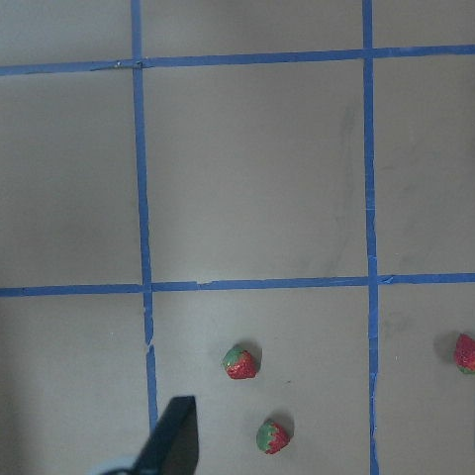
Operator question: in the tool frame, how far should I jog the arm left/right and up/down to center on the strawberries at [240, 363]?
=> left 75mm / down 103mm
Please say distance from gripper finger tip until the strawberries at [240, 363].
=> 328mm
